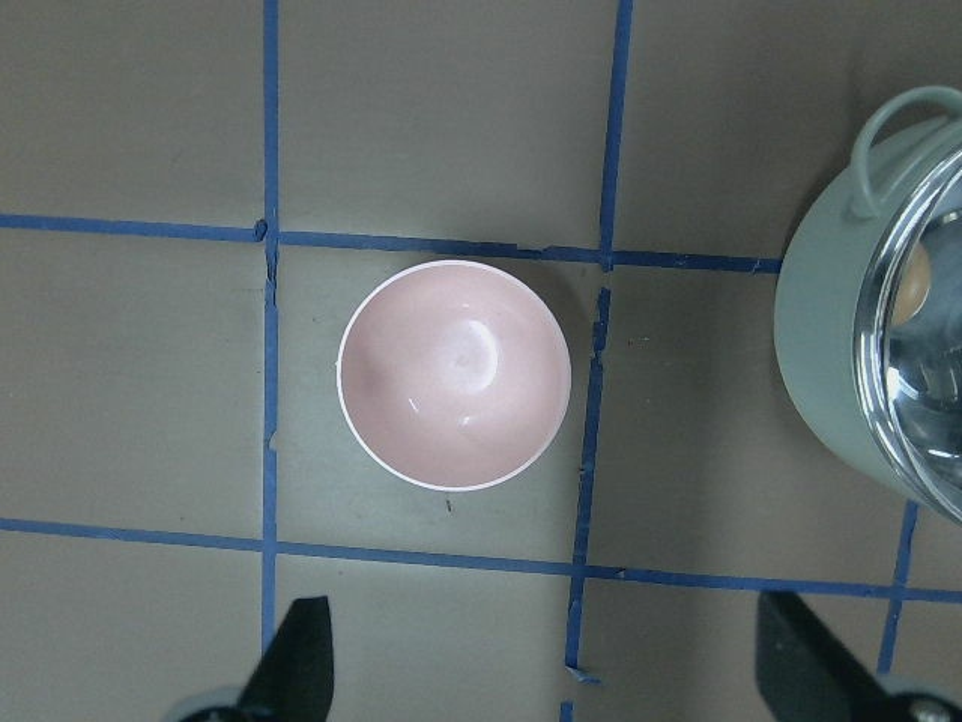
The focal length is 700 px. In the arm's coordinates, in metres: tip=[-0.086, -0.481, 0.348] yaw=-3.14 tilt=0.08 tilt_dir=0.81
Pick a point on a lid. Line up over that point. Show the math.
Lid: at (910, 304)
Going straight down, the gripper lands at: (528, 368)
Error right in the picture ≈ 0.241 m
Error up in the picture ≈ 0.047 m
Picture right, in the arm's axes = (cos(yaw), sin(yaw)) = (cos(-3.14), sin(-3.14)) = (-1.000, -0.002)
Picture up, in the arm's axes = (-sin(yaw), cos(yaw)) = (0.002, -1.000)
Move = error right * picture right + error up * picture up = 0.241 * (-1.000, -0.002) + 0.047 * (0.002, -1.000) = (-0.241, -0.047) m
Target = tip + move = (-0.086, -0.481) + (-0.241, -0.047) = (-0.327, -0.528) m
Length of the move = sqrt((-0.241)^2 + (-0.047)^2) = 0.246 m
Lined up before moving (within 0.02 m)? 0.246 >= 0.02, so no
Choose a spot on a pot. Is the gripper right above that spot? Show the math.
Pot: at (869, 282)
Going straight down, the gripper lands at: (528, 368)
Error right in the picture ≈ 0.178 m
Error up in the picture ≈ 0.065 m
Picture right, in the arm's axes = (cos(yaw), sin(yaw)) = (cos(-3.14), sin(-3.14)) = (-1.000, -0.002)
Picture up, in the arm's axes = (-sin(yaw), cos(yaw)) = (0.002, -1.000)
Move = error right * picture right + error up * picture up = 0.178 * (-1.000, -0.002) + 0.065 * (0.002, -1.000) = (-0.178, -0.065) m
Target = tip + move = (-0.086, -0.481) + (-0.178, -0.065) = (-0.264, -0.546) m
Length of the move = sqrt((-0.178)^2 + (-0.065)^2) = 0.189 m
Lined up (within 0.02 m)? 0.189 >= 0.02, so no
